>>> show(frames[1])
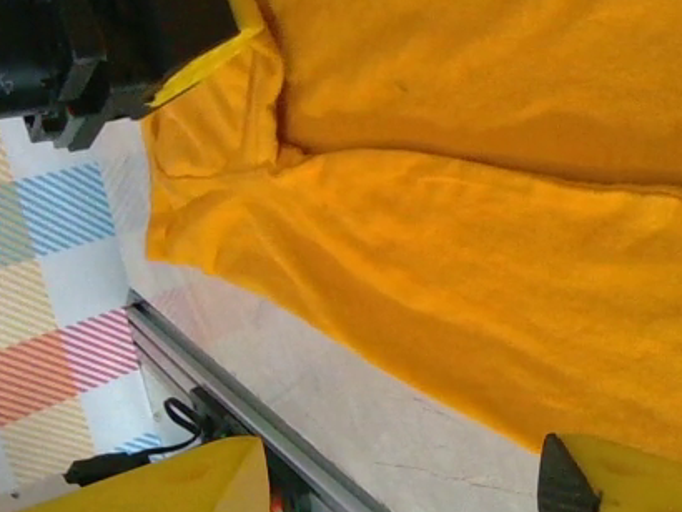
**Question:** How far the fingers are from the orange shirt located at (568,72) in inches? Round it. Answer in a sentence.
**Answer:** I estimate 5 in.

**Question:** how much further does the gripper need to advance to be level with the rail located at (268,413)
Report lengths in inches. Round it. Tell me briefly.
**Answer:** Estimated 12 in.

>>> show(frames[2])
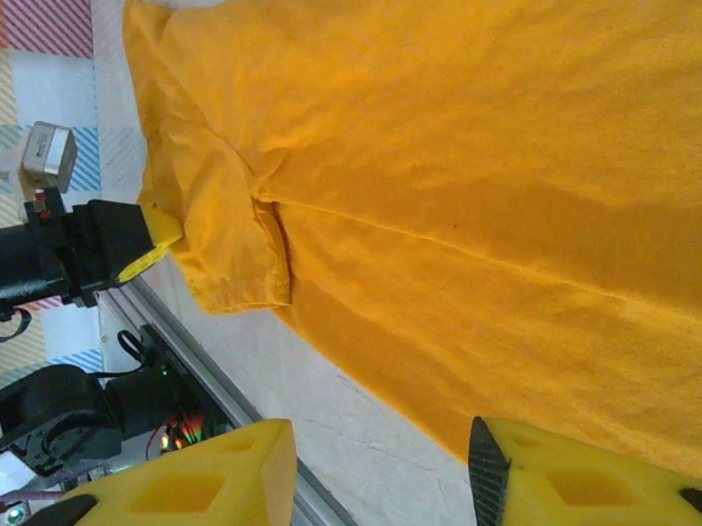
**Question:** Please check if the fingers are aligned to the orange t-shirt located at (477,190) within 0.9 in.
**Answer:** No

